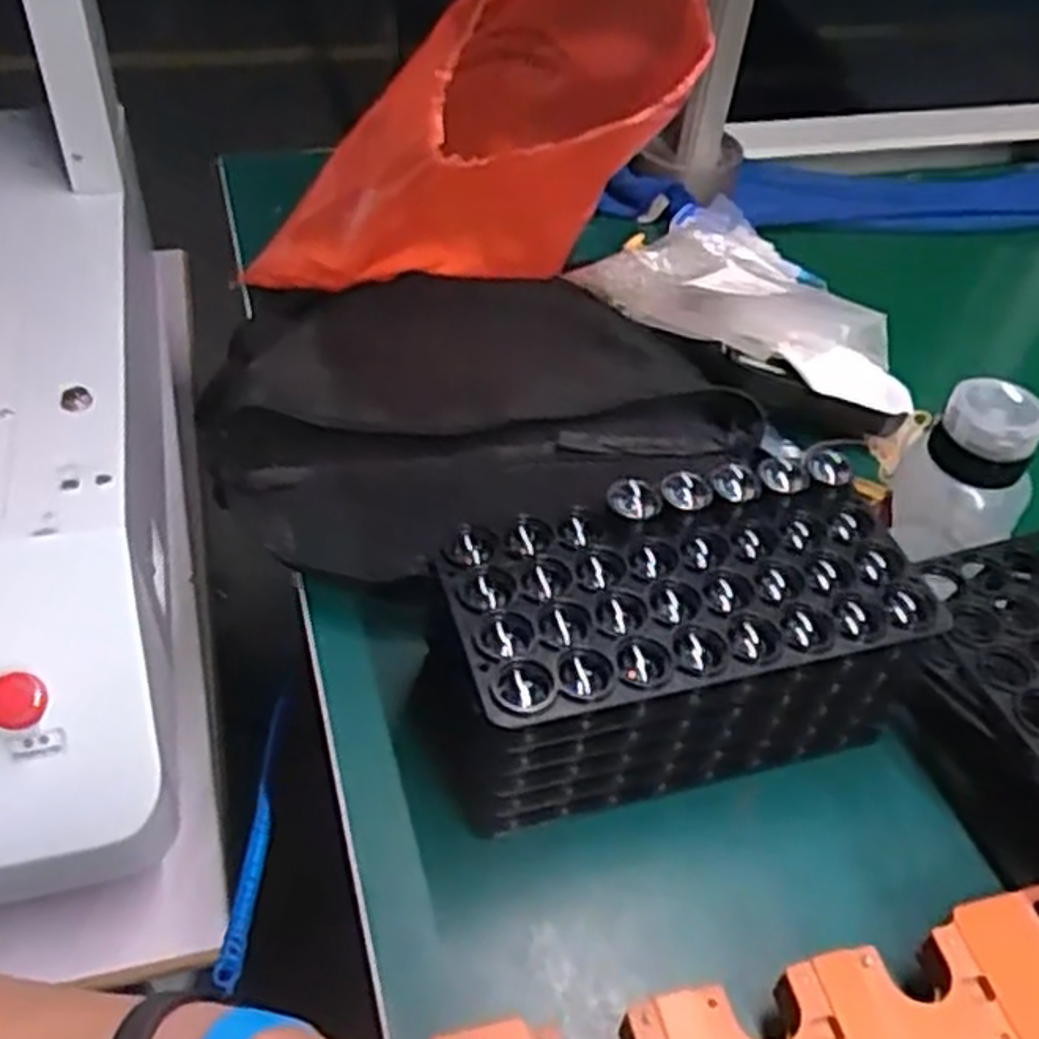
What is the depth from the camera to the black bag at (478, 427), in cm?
60.5
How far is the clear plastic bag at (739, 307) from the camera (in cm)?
66.4
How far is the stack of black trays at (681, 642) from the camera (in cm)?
44.1
